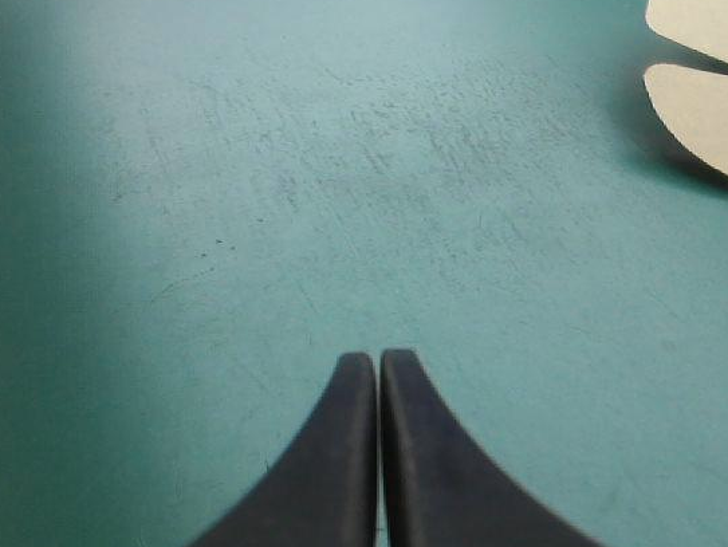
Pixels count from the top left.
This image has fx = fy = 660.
So how far away from us is pixel <144, 250> in this picture?
Answer: 38.7 centimetres from the camera.
So how far away from us is pixel <229, 494> in this picture?
Answer: 28.5 centimetres from the camera.
So how far away from us is pixel <644, 110> in this picture?
Answer: 52.3 centimetres from the camera.
So how far away from us is pixel <337, 90> in this picture?
Answer: 52.9 centimetres from the camera.
So how far away from us is pixel <59, 354> in this picture?
Answer: 33.2 centimetres from the camera.
So how far away from us is pixel <43, 506> in this picture?
Answer: 27.9 centimetres from the camera.
How far does the camera sit from pixel <78, 93>?
Answer: The depth is 50.9 centimetres.
